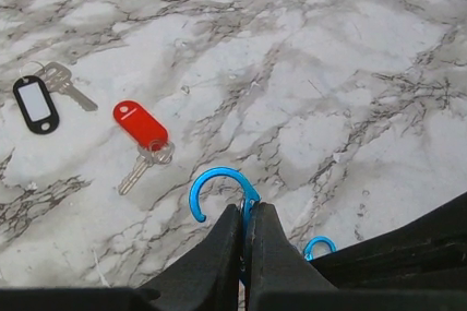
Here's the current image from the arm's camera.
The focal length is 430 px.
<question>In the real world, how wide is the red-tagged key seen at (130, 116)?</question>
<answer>2.1 cm</answer>
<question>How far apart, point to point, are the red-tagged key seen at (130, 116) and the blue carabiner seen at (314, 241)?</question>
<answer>16.6 cm</answer>
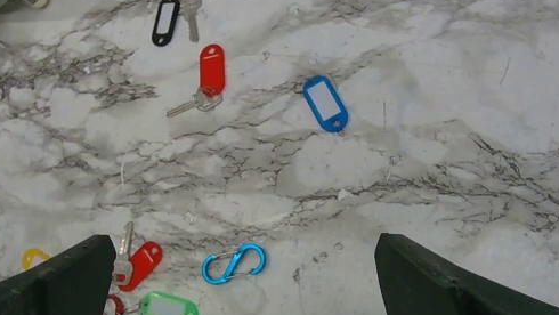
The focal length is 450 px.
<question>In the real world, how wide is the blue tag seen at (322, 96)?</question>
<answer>2.2 cm</answer>
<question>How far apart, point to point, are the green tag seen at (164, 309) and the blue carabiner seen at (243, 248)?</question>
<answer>8.1 cm</answer>
